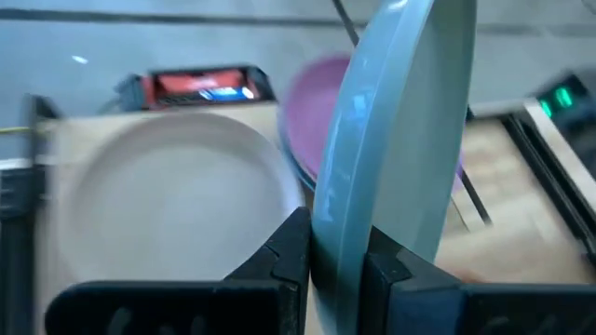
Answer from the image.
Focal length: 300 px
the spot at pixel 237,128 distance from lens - 12 in
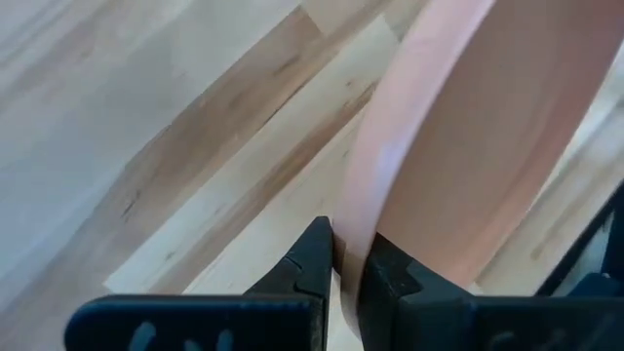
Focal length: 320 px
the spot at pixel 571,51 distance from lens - 6 in
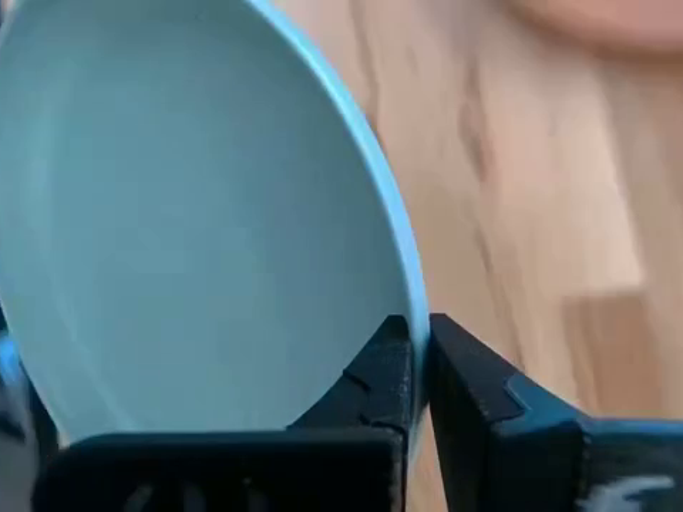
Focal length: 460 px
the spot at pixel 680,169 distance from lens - 6 in
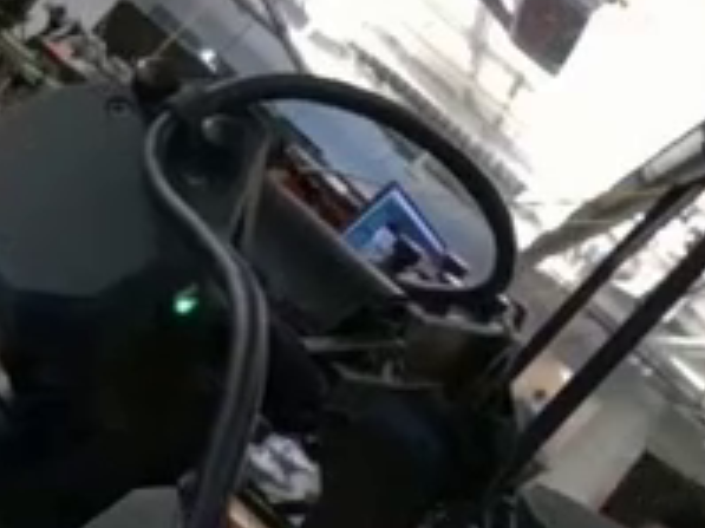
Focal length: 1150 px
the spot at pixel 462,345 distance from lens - 20 in
